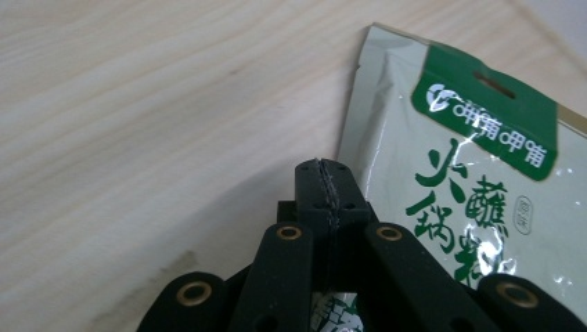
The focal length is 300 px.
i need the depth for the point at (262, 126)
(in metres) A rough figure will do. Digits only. 0.14
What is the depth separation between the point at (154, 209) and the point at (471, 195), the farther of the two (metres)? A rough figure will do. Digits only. 0.02
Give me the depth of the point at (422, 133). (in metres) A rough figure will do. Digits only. 0.15
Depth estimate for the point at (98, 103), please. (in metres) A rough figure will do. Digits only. 0.13
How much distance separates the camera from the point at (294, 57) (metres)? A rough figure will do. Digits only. 0.16
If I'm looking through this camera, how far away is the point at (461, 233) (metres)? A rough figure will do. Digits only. 0.14
